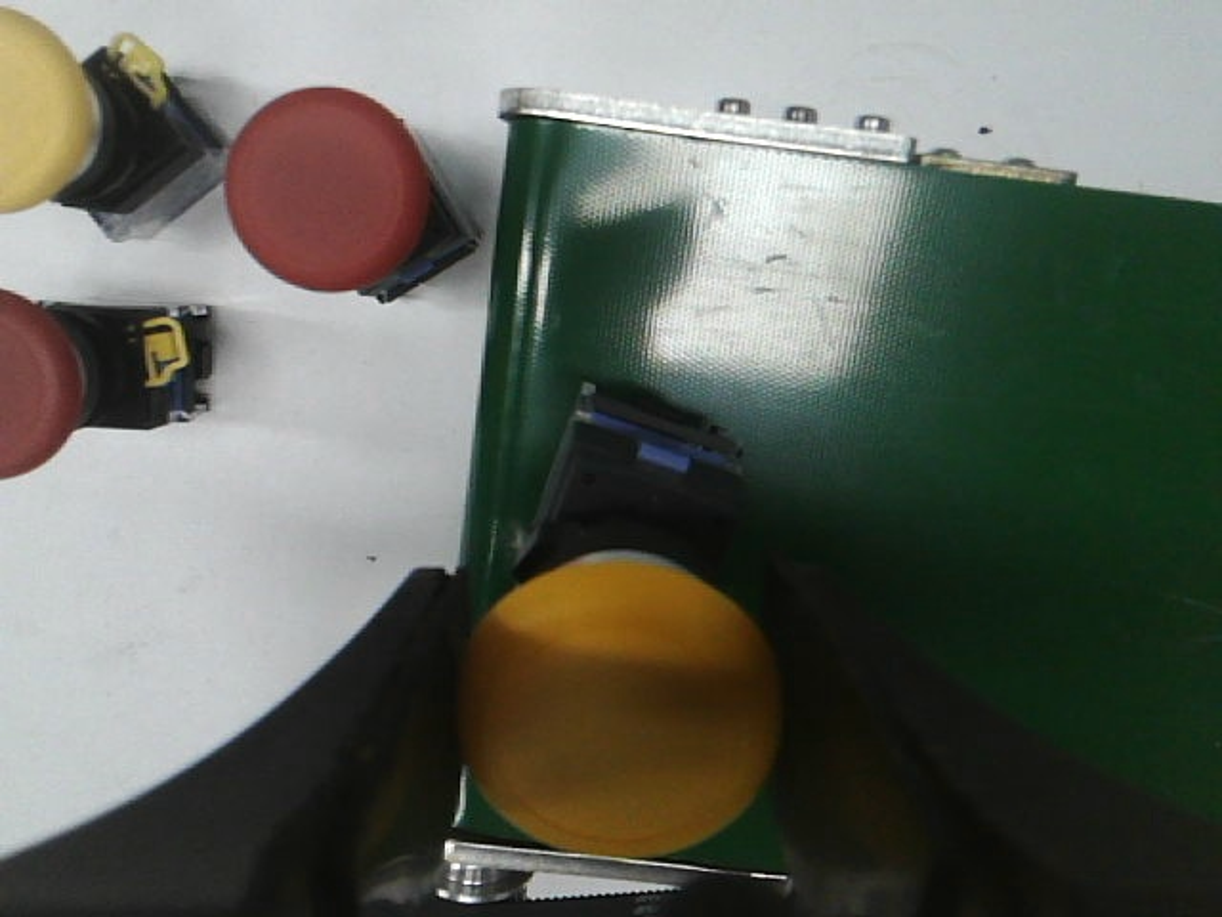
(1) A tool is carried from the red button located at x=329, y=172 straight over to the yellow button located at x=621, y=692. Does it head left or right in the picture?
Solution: right
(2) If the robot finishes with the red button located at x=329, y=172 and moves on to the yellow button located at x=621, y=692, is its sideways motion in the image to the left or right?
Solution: right
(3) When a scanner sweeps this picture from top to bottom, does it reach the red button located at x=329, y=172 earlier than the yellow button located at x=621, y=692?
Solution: yes
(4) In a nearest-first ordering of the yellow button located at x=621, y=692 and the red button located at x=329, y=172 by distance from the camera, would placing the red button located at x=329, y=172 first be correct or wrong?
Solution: wrong
